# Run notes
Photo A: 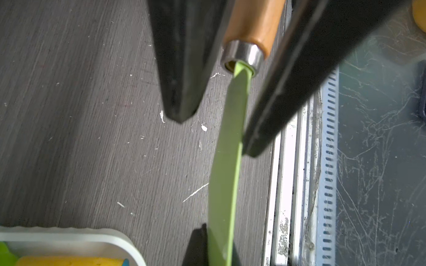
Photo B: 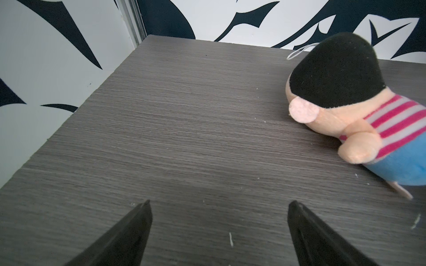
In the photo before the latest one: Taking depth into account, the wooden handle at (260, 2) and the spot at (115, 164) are 0.230 m apart.
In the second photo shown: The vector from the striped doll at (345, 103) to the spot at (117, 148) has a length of 0.262 m.
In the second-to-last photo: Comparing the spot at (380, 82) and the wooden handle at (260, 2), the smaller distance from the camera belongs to the wooden handle at (260, 2).
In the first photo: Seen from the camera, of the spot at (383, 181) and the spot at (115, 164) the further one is the spot at (383, 181).
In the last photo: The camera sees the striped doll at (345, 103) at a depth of 0.149 m.
